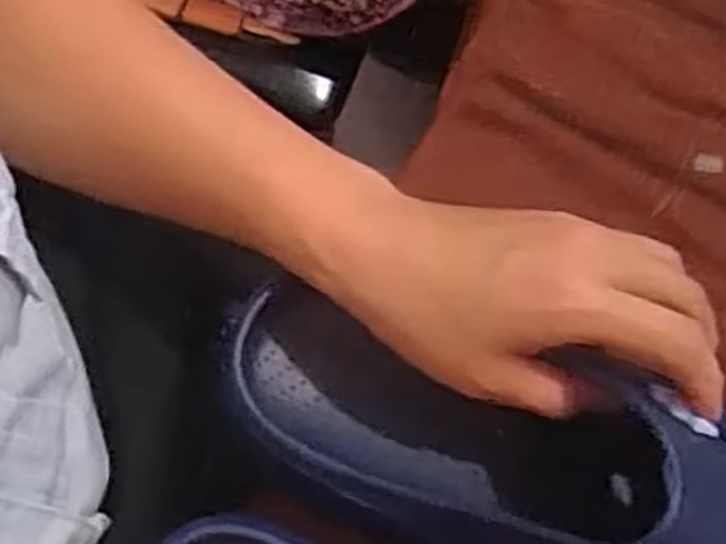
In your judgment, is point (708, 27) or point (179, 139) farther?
point (708, 27)

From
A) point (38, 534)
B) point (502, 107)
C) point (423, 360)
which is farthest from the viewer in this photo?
point (502, 107)

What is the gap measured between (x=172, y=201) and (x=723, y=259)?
0.254 meters

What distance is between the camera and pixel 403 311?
349mm

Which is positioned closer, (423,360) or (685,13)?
(423,360)

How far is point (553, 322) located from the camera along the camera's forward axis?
13.08 inches

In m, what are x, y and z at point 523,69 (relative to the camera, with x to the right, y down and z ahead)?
(0.076, -0.096, 0.457)

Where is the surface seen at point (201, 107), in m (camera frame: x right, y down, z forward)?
(-0.062, -0.063, 0.368)

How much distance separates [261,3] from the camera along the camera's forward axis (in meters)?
0.638

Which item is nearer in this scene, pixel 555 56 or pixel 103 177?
pixel 103 177

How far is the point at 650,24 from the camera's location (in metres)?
0.477

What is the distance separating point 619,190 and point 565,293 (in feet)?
0.462

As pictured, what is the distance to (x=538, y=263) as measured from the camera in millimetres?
336

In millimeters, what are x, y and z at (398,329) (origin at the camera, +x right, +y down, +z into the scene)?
(13, 21, 355)

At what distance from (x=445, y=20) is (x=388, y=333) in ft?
1.076

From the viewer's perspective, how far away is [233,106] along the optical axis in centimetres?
37.2

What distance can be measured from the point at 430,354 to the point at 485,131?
13.8 cm

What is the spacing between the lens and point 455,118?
0.458 m

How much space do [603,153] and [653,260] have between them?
0.365 feet

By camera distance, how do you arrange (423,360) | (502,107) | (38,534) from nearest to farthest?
1. (38,534)
2. (423,360)
3. (502,107)

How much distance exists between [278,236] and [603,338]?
12.4 centimetres

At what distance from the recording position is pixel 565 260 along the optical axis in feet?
1.107

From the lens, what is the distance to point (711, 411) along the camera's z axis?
0.347 metres
